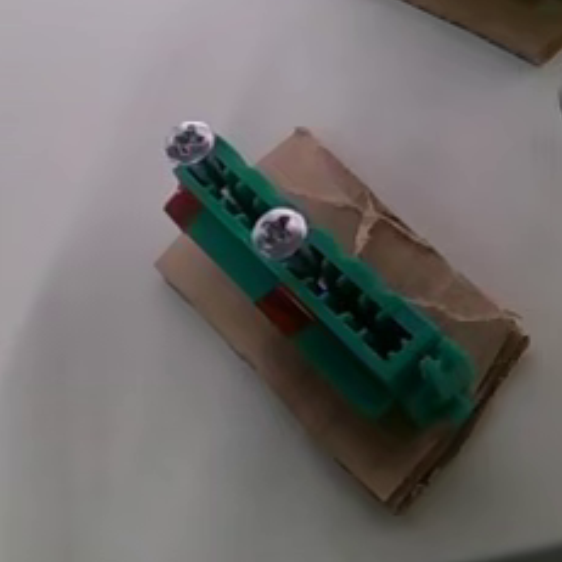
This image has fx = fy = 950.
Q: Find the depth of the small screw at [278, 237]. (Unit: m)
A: 0.115
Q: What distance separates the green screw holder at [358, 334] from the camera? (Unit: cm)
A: 11.1
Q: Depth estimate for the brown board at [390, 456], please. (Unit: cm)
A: 11.6
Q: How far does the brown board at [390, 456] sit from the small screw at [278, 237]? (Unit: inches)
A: 1.2
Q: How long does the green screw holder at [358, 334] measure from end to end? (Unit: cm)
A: 4.7
